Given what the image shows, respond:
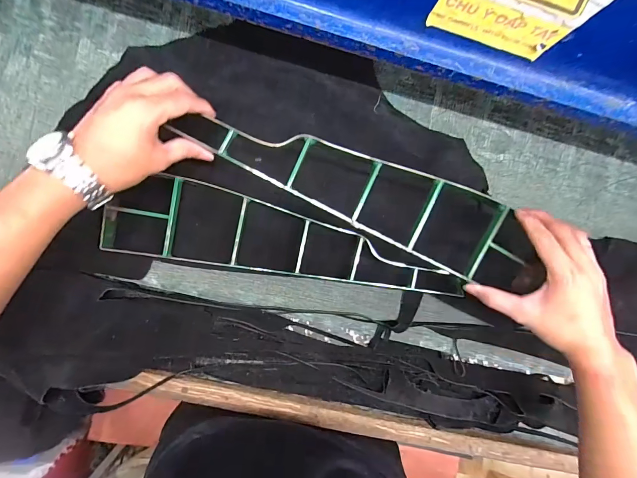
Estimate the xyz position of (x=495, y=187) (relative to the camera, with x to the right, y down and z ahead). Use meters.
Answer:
(0.264, -0.077, 0.493)

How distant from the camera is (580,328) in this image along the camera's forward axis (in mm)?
338

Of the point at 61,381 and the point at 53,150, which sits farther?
the point at 61,381

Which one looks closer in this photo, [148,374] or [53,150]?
[53,150]

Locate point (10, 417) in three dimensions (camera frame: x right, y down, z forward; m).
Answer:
(-0.923, 0.538, 0.996)

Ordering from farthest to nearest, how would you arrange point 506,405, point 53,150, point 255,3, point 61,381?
point 506,405 > point 61,381 > point 255,3 > point 53,150

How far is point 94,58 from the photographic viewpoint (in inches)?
17.21

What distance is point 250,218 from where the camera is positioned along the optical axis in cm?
44.4

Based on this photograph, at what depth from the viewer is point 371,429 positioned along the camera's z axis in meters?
0.467

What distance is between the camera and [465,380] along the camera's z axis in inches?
19.57

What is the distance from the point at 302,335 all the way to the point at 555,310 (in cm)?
31.0

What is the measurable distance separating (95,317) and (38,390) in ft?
0.387

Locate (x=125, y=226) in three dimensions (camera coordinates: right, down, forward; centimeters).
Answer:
(-25.3, -1.7, 43.4)

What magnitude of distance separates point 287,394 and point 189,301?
0.189m

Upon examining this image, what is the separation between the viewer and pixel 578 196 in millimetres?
505

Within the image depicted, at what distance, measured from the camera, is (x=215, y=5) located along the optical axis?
0.352m

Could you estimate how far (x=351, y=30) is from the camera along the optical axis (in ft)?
1.159

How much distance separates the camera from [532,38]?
1.079 ft

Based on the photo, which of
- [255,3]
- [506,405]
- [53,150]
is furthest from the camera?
[506,405]

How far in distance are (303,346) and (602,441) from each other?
341mm

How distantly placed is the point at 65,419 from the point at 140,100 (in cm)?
133.6

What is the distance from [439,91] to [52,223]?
498 millimetres

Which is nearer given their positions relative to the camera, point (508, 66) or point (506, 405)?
point (508, 66)
